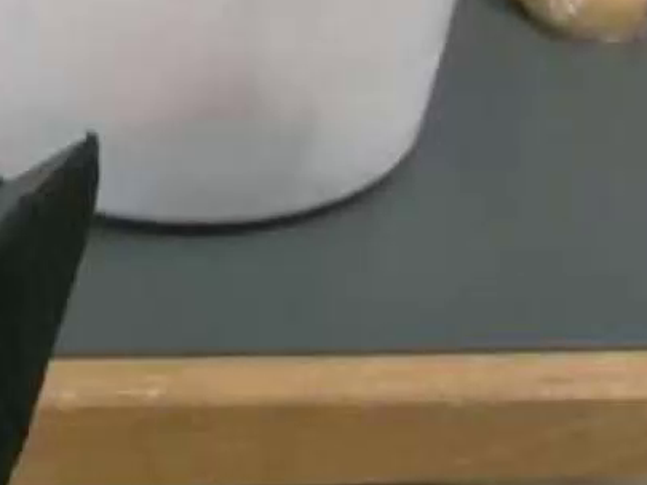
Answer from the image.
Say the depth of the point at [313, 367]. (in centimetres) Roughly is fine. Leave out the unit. 21
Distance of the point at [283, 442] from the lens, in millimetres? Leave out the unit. 205
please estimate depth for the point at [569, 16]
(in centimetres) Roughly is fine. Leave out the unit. 40
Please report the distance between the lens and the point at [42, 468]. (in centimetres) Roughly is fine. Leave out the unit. 20
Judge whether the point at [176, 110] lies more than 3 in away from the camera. Yes.
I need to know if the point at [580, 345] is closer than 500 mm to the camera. Yes.
